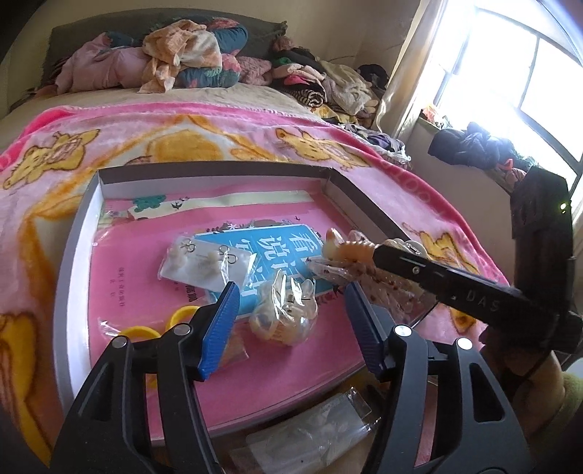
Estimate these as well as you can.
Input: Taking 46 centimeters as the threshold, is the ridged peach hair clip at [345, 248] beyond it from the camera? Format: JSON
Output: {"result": false}
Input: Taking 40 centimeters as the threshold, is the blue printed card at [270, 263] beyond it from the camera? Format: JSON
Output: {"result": false}
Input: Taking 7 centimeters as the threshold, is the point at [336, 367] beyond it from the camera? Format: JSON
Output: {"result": true}
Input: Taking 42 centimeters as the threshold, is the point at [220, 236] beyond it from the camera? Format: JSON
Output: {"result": false}
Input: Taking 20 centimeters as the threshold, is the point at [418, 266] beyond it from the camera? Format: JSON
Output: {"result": false}
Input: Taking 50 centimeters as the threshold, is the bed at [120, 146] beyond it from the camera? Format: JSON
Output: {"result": false}
